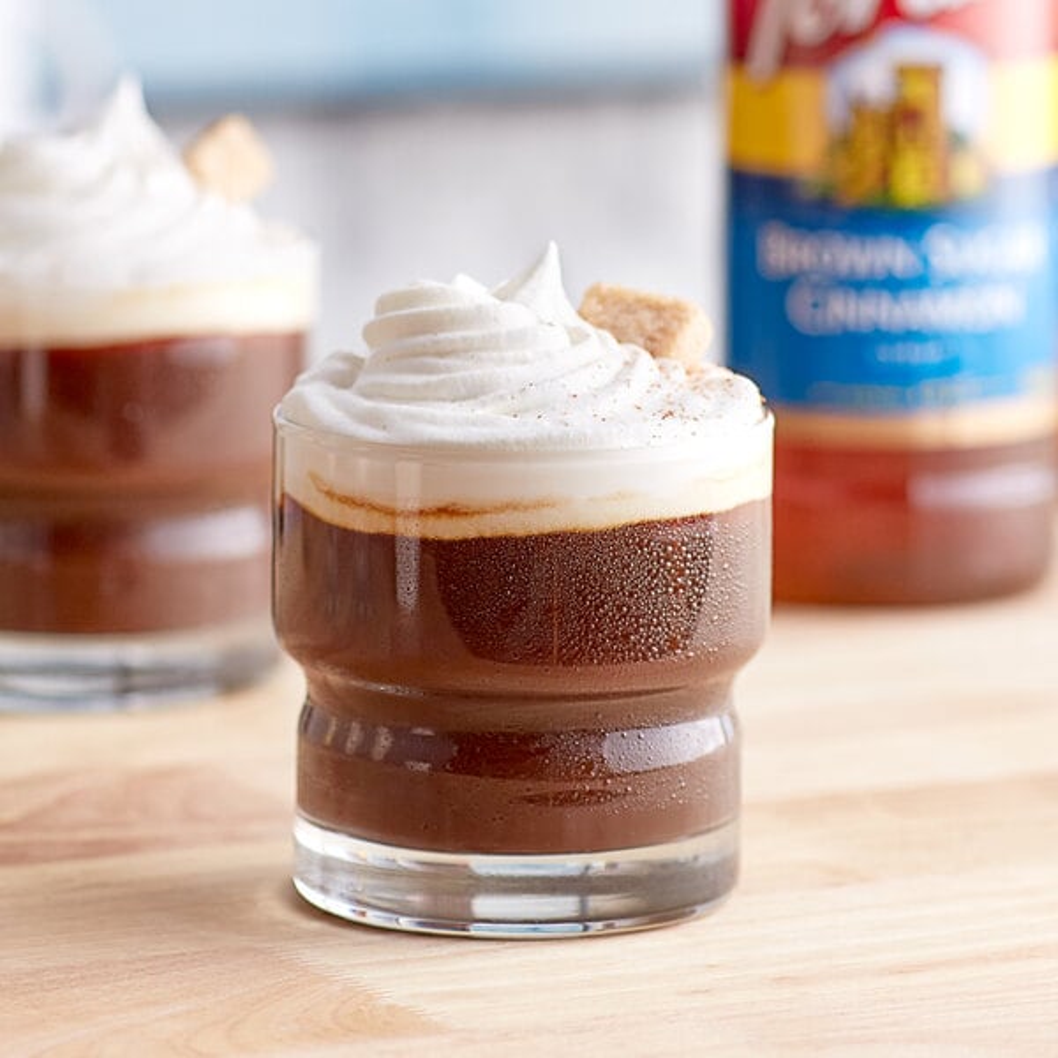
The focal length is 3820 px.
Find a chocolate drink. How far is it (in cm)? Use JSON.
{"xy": [517, 610], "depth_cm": 64.2}
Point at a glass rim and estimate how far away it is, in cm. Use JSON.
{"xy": [519, 454], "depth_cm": 63.8}
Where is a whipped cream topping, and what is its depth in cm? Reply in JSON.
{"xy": [515, 422], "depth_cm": 64.3}
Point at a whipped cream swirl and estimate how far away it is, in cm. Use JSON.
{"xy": [512, 376], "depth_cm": 65.3}
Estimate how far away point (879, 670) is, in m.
0.861
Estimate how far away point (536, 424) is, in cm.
64.2
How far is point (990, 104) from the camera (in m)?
0.895
